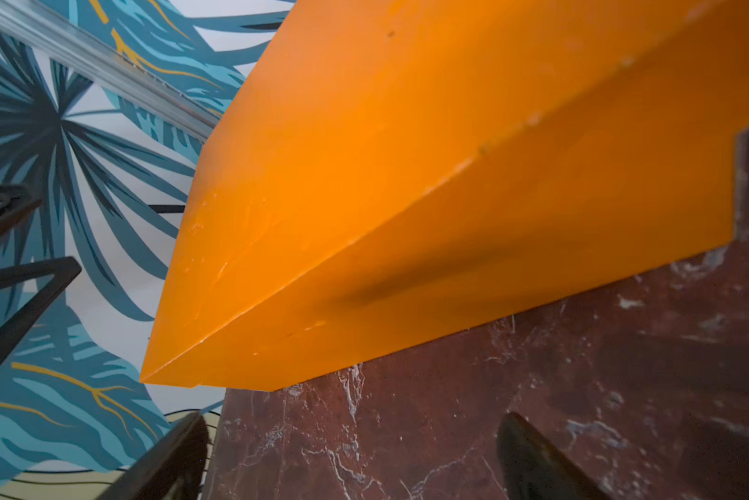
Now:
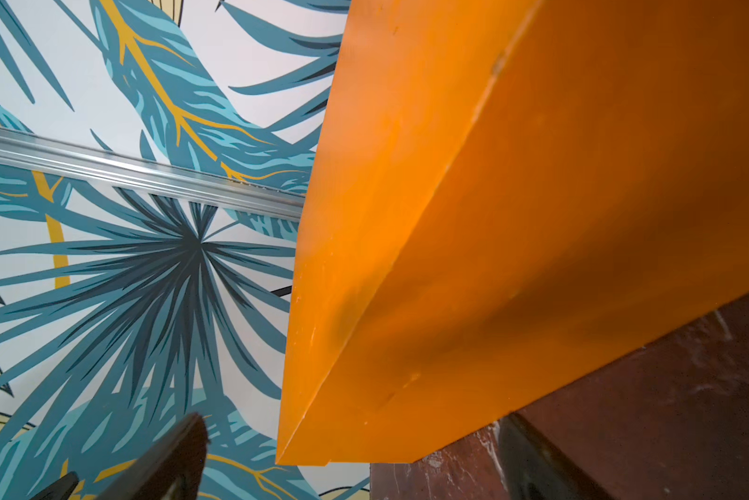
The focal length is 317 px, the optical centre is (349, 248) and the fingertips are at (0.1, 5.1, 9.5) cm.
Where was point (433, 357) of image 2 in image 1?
[343, 311]
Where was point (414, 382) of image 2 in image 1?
[317, 327]
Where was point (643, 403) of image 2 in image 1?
[457, 363]
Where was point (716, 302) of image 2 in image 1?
[514, 310]
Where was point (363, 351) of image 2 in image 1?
[289, 296]
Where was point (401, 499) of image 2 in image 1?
[254, 420]
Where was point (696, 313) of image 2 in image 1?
[503, 314]
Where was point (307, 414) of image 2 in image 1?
[204, 341]
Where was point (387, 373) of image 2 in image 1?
[298, 317]
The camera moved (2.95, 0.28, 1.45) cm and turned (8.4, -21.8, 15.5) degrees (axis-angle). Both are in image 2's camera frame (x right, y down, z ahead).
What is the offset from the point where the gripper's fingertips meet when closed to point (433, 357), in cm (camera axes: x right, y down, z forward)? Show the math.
In image 1: (343, 311)
Lens distortion: small
Corrected for the turn = (343, 311) rotated by (-8.4, 21.8, -15.5) degrees = (497, 350)
Parallax in x = 497 − 433 = 64 px
Pixels from centre = 497 − 349 = 148 px
Depth = (focal length × move right − pixels from centre × move ahead) ÷ parallax = (317 × 2.95 − 148 × 1.45) ÷ 64 = (935.15 − 214.6) ÷ 64 = 720.55 ÷ 64 = 11.3 cm
Right of the camera ≈ 3.0 cm
Down from the camera ≈ 3.6 cm
From the fingertips = (right, down, depth) − fingertips = (3.0, 3.6, 11.3) − (0.1, 5.1, 9.5) = (2.9, -1.5, 1.8) cm
Between the fingers? no
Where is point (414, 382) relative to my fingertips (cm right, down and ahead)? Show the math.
In image 1: (317, 327)
Lens distortion: small
Corrected for the turn = (317, 327) rotated by (-8.4, 21.8, -15.5) degrees = (472, 373)
Parallax in x = 472 − 414 = 58 px
Pixels from centre = 472 − 349 = 123 px
Depth = (focal length × move right − pixels from centre × move ahead) ÷ parallax = (317 × 2.95 − 123 × 1.45) ÷ 58 = (935.15 − 178.35) ÷ 58 = 756.8 ÷ 58 = 13.0 cm
Right of the camera ≈ 2.7 cm
Down from the camera ≈ 5.2 cm
From the fingertips = (right, down, depth) − fingertips = (2.7, 5.2, 13.0) − (0.1, 5.1, 9.5) = (2.6, 0.1, 3.5) cm
Between the fingers? no
